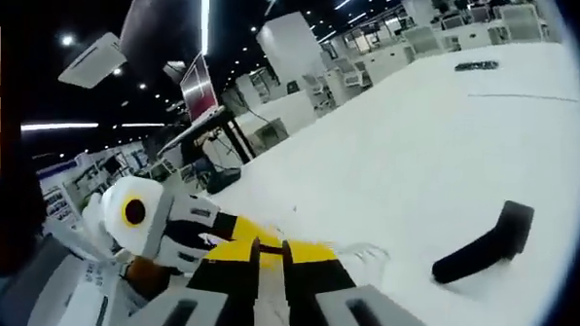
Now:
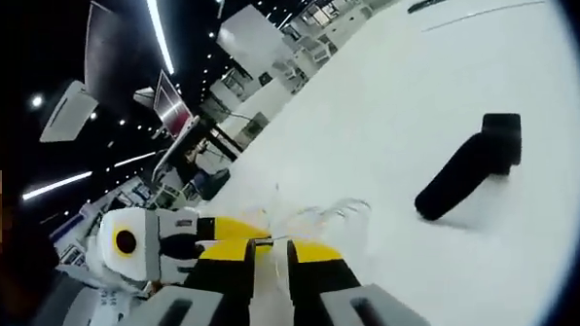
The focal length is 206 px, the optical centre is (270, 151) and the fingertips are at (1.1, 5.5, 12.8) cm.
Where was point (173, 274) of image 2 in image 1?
[172, 259]
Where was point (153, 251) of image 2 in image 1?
[158, 229]
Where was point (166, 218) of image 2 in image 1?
[183, 201]
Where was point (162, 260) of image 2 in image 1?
[163, 240]
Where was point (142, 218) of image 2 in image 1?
[158, 194]
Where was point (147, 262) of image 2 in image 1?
[149, 238]
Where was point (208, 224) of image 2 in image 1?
[228, 221]
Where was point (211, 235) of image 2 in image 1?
[229, 233]
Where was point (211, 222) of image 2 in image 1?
[233, 220]
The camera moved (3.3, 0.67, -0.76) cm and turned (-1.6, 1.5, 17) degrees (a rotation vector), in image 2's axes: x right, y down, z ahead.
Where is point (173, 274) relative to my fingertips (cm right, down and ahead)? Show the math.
Same point in image 1: (172, 259)
Lens distortion: too large to triangulate
Depth ~ 16.2 cm
Right of the camera ~ -9.7 cm
Down from the camera ~ 12.4 cm
From the fingertips = (right, down, depth) - fingertips = (-9.7, 12.4, 16.2) - (1.1, 5.5, 12.8) = (-10.8, 6.9, 3.4) cm
Is that point where the fingertips would close? no
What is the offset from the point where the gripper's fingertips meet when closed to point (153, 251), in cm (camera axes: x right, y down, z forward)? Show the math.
Same point in image 1: (158, 229)
Lens distortion: too large to triangulate
Depth ~ 16.6 cm
Right of the camera ~ -11.9 cm
Down from the camera ~ 10.2 cm
From the fingertips = (right, down, depth) - fingertips = (-11.9, 10.2, 16.6) - (1.1, 5.5, 12.8) = (-13.0, 4.7, 3.8) cm
Is that point where the fingertips would close? no
